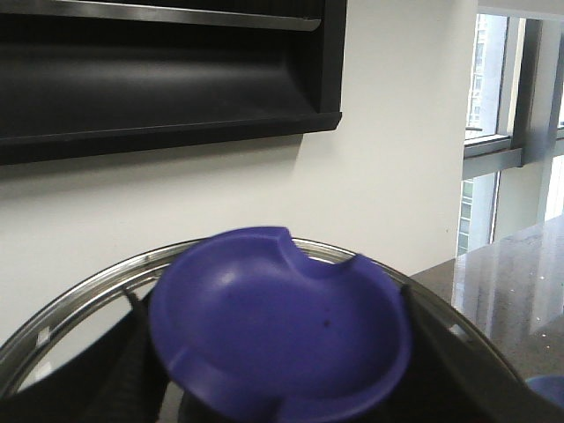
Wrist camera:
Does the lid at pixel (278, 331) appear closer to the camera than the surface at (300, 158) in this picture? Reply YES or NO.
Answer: YES
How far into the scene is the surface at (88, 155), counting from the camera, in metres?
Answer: 0.398 m
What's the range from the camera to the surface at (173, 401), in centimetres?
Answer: 9.1 cm
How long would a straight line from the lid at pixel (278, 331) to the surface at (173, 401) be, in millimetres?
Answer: 26 mm
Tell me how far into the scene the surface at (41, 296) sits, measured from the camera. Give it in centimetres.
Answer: 45.6 cm
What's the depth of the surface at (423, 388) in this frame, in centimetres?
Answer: 8.1 cm
